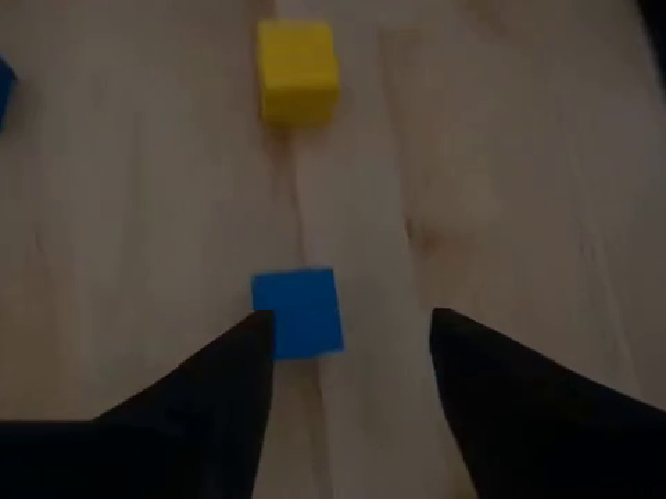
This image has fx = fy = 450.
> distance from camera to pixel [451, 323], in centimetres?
9.6 centimetres
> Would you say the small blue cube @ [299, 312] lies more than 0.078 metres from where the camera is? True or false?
True
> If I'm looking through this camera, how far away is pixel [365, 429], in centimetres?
18.0 centimetres
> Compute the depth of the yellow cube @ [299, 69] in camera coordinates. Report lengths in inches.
6.9 inches
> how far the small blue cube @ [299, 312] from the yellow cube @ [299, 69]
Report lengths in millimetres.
94 millimetres
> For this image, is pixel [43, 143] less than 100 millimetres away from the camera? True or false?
False
